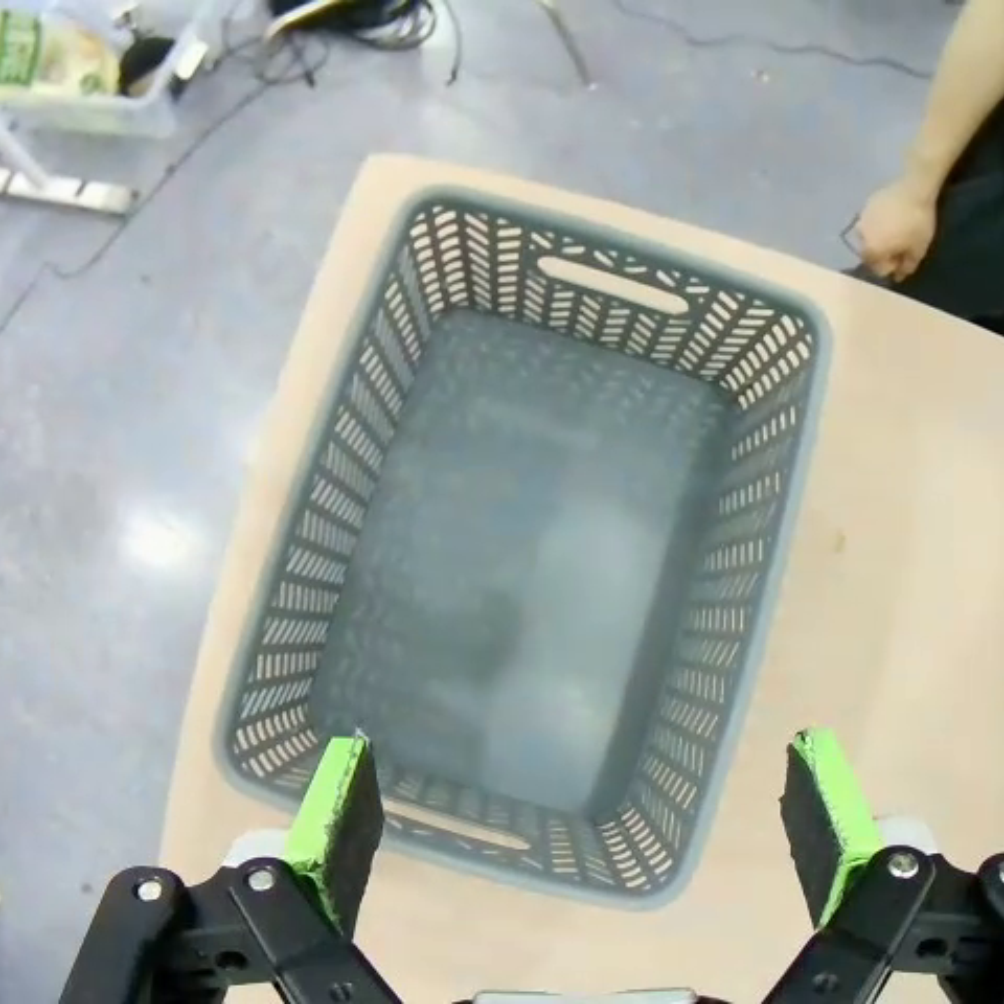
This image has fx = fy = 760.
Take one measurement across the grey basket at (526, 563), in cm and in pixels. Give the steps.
Physical size ≈ 22.4 cm
Edge pixels: (303, 473), (766, 624)
Size in the image = √((766 − 303)² + (624 − 473)²) = 487 px
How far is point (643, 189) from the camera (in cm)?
144.3
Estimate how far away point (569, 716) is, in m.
0.441
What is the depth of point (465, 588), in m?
0.447
